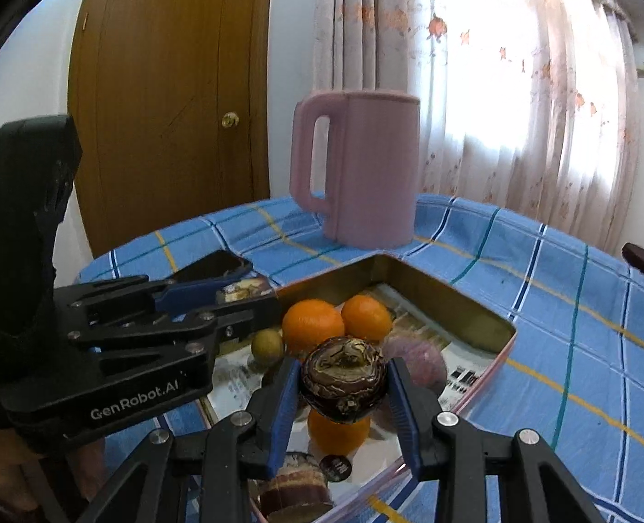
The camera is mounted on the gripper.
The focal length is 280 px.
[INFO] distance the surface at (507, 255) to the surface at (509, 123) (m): 1.048
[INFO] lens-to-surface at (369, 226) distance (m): 0.371
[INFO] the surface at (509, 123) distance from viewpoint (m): 0.939
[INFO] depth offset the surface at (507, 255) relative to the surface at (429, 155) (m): -0.625
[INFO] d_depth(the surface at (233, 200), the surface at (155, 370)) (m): 0.949
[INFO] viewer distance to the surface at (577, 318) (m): 0.220
